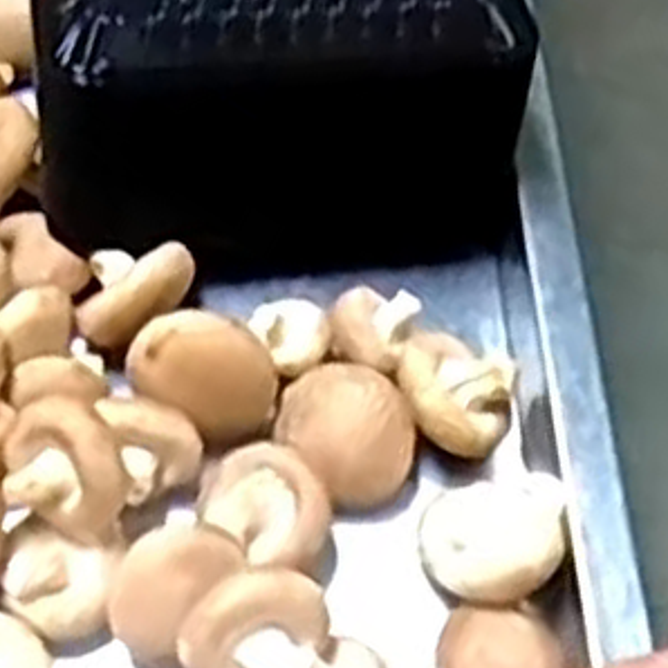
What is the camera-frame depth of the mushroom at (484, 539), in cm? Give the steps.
Edges: (418, 540), (569, 541)
Actual size across the view ~ 5.5 cm
Size in the image = sqrt((569 - 418)**2 + (541 - 540)**2) = 151 px
Focal length ~ 1470 px
Depth = focal length * actual size / size in the image = 1470 * 5.5 / 151 = 53.5 cm
